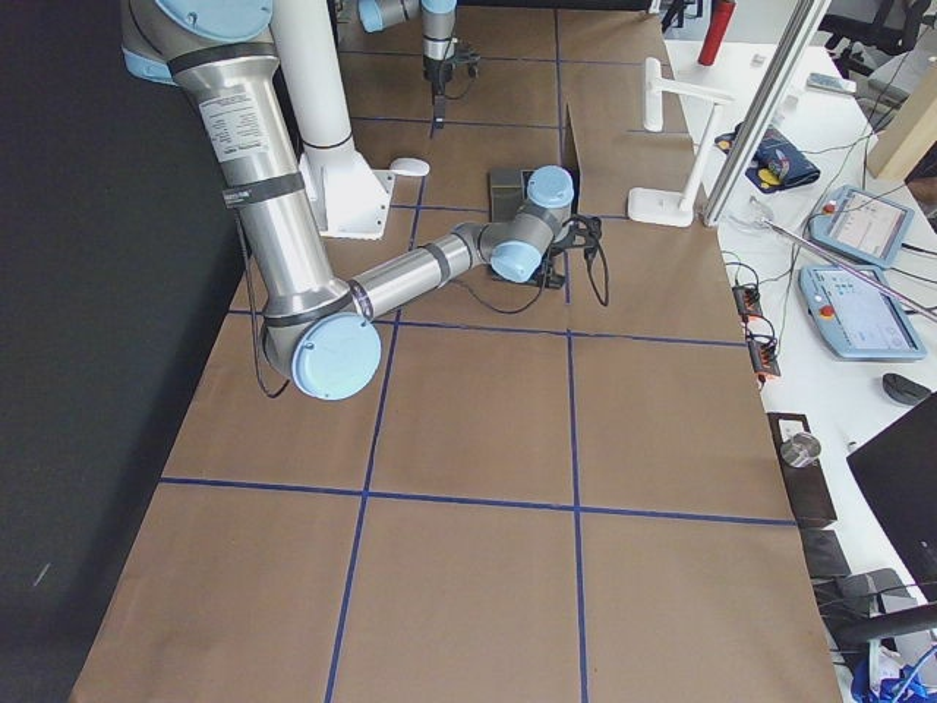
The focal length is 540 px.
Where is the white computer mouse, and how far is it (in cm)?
(406, 166), 155.3 cm
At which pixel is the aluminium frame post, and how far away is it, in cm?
(801, 24), 102.3 cm
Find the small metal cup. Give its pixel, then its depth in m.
(801, 448), 1.086 m
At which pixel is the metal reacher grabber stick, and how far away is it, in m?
(757, 214), 1.622 m
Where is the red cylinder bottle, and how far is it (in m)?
(719, 24), 2.012 m
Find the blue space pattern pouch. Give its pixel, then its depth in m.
(776, 164), 1.720 m
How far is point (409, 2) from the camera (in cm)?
126.9
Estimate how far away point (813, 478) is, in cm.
108.5
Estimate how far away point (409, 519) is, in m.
0.999
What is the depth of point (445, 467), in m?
1.056
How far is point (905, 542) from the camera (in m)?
0.902
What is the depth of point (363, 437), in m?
1.090
